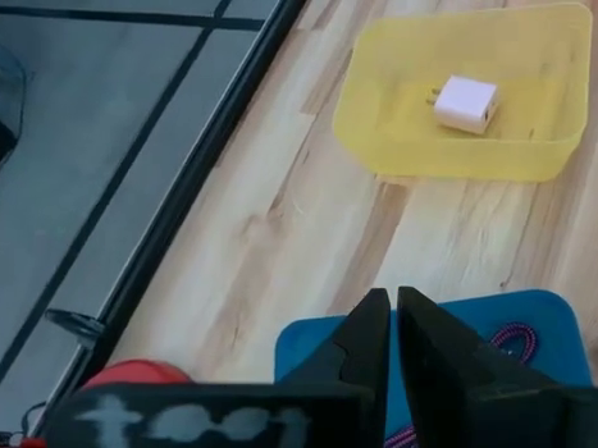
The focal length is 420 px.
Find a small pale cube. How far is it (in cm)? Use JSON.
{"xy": [466, 100], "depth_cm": 35.9}
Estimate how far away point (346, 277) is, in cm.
35.6
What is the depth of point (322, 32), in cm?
49.0
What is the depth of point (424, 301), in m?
0.096
